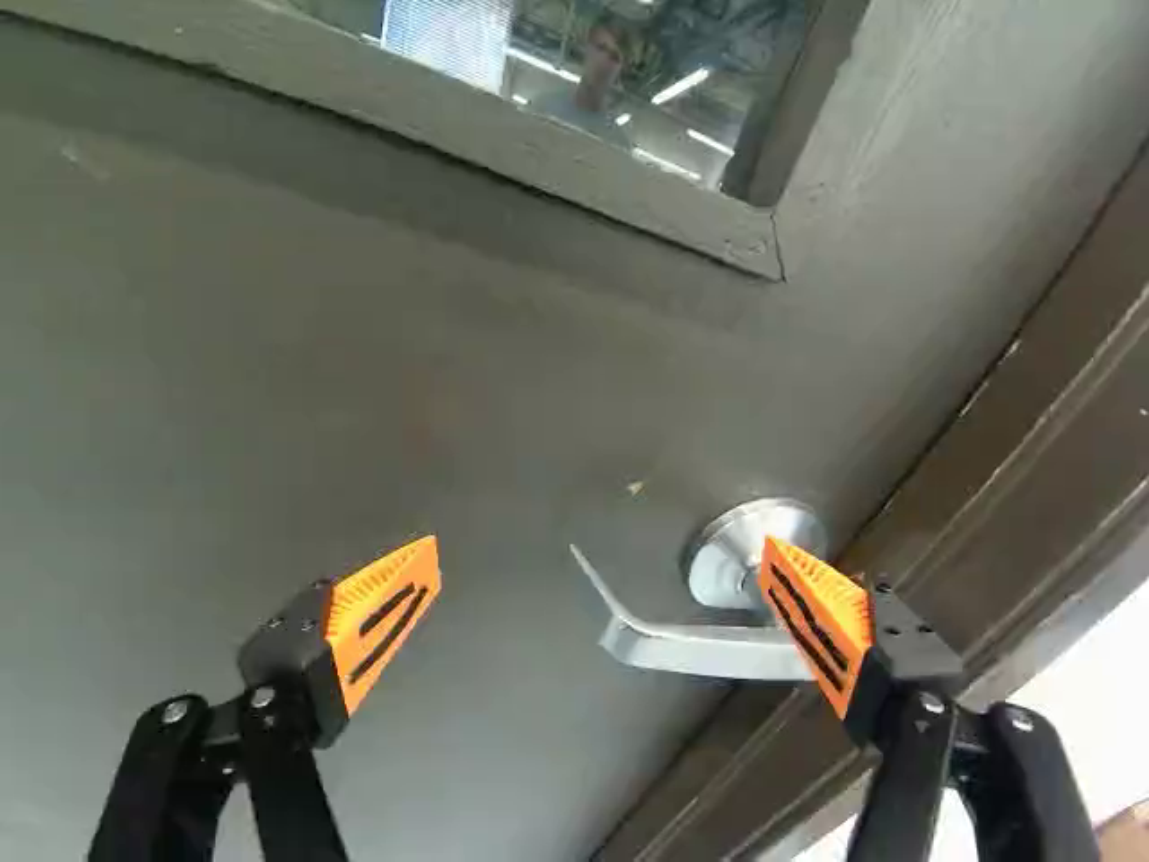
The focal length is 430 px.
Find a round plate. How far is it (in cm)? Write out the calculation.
Position in the image: (724, 555)
Edge pixels: (702, 603), (800, 502)
Apparent size = sqrt((800 - 702)**2 + (603 - 502)**2) = 141 px
Physical size ~ 8.5 cm
Distance = focal length * physical size / apparent size = 430 * 8.5 / 141 = 25.9 cm
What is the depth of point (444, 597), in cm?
24.2
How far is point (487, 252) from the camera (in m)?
0.161
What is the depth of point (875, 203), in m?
0.172
